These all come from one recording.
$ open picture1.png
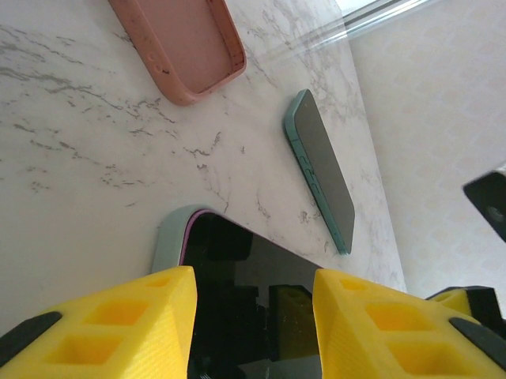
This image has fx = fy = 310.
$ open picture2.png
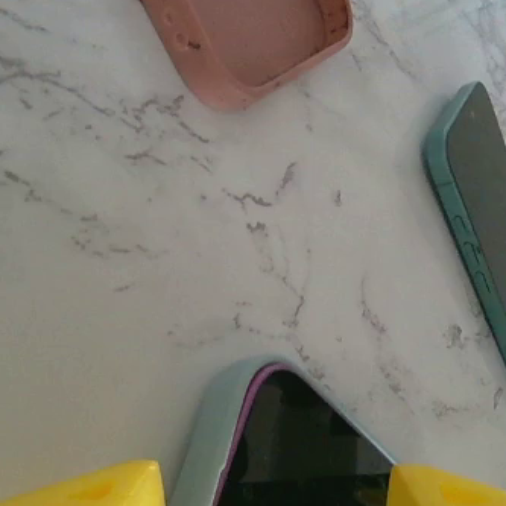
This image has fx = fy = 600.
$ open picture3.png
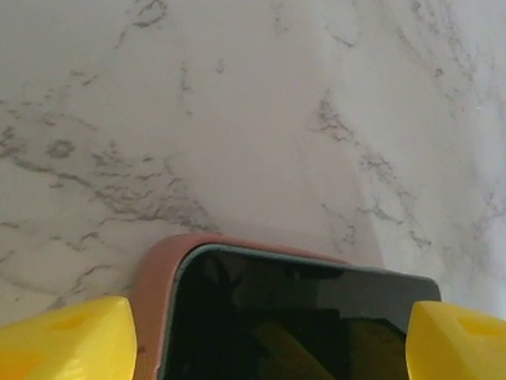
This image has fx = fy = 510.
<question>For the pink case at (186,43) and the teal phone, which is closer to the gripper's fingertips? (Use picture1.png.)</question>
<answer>The pink case</answer>
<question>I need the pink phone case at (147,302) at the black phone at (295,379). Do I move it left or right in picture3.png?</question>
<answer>Right</answer>
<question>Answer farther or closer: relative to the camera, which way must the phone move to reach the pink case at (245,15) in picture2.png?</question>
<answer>Closer</answer>
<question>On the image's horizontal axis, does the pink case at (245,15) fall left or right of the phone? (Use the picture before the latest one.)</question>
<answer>Left</answer>
